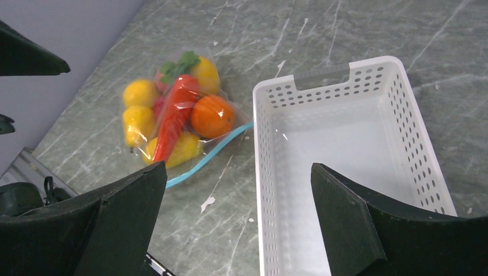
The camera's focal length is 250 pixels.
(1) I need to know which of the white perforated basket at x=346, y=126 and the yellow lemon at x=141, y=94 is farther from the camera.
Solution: yellow lemon
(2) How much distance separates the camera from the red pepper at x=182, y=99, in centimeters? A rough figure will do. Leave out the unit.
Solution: 42
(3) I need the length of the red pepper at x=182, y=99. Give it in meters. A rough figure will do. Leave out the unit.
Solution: 0.15
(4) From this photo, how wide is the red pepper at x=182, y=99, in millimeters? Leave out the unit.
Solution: 44
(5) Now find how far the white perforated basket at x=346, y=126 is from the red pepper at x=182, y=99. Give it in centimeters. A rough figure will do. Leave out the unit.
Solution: 27
